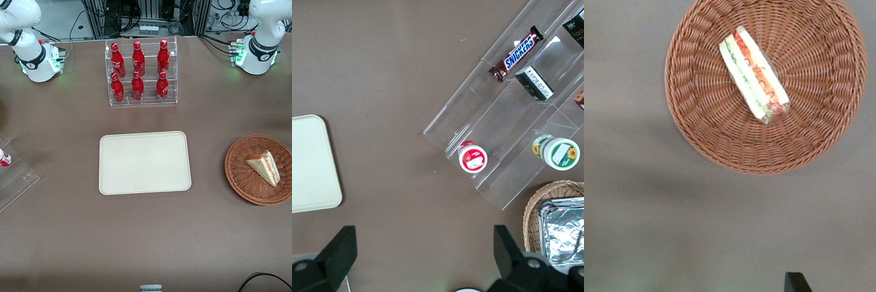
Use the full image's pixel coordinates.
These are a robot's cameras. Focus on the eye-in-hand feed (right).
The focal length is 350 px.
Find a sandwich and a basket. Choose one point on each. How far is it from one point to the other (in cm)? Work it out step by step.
Sandwich: pixel (754, 74), depth ≈ 47.2 cm
Basket: pixel (824, 45), depth ≈ 53.1 cm
Difference in the image plane ≈ 13.0 cm
Depth difference = 53.1 - 47.2 = 5.9 cm
Distance = √(difference in the image plane² + depth difference²) = √(13.0² + 5.9²) = 14.3 cm
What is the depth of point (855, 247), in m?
0.654
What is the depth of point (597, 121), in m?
0.606
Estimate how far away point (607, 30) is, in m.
0.555
